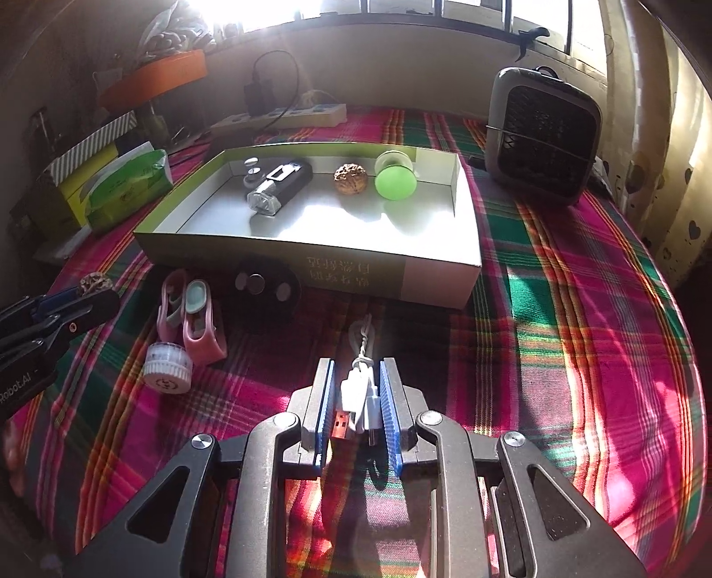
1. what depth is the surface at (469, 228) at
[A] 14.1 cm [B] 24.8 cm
A
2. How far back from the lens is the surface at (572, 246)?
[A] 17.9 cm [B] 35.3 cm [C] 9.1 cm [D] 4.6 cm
A
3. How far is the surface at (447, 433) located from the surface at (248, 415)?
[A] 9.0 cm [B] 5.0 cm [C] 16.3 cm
A
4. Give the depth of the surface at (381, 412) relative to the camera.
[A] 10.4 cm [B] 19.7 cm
A
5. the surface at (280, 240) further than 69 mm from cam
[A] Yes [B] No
A
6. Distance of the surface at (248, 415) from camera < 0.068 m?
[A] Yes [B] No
B
